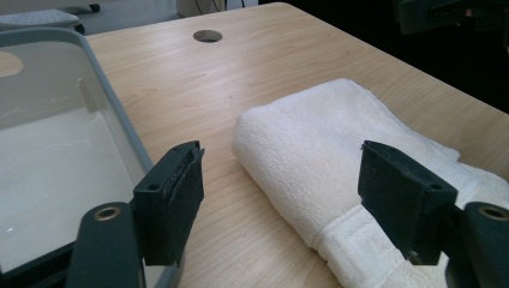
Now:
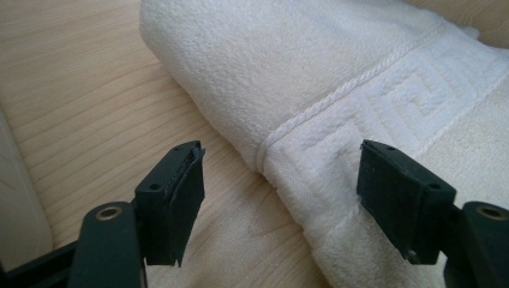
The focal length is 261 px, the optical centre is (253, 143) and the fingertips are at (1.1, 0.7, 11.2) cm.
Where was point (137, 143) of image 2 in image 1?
[225, 220]
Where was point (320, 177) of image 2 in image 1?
[357, 256]
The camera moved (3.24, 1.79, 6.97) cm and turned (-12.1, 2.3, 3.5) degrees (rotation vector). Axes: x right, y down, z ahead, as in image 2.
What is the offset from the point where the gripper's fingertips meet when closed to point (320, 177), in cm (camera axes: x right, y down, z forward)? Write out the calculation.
In image 1: (357, 256)
Lens distortion: small
With the camera's turn undone = (357, 256) rotated by (12.1, -2.3, -3.5) degrees = (344, 188)
Parallax in x = 344 - 320 = 24 px
Pixels from centre = 344 - 253 = 91 px
Depth = (focal length · move right - pixels from centre · move ahead) / parallax = (261 · 3.24 - 91 · 6.97) / 24 = (845.64 - 634.27) / 24 = 211.37 / 24 = 8.8 cm
Right of the camera = (x - centre x) · depth / focal length = (320 - 253) · 8.8 / 261 = 2.3 cm
Down from the camera = (y - centre y) · depth / focal length = (177 - 143) · 8.8 / 261 = 1.1 cm
From the fingertips = (right, down, depth) - fingertips = (2.3, 1.1, 8.8) - (1.1, 0.7, 11.2) = (1.2, 0.4, -2.4) cm
If I closed now, would that point be between the fingertips? yes
